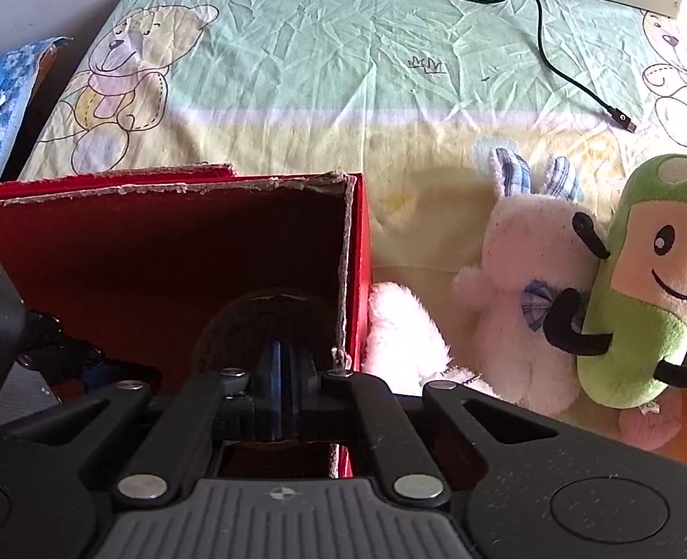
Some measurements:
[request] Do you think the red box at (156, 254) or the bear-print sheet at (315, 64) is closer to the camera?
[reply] red box
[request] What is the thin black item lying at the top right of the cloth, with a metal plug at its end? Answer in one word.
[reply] Cable
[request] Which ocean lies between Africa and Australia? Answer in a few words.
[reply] The Indian Ocean
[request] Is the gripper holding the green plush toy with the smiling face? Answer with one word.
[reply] No
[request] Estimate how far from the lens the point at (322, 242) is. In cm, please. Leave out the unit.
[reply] 18.7
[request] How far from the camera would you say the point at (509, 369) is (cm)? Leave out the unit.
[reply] 21.8
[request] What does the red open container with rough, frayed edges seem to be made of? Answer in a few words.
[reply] Cardboard
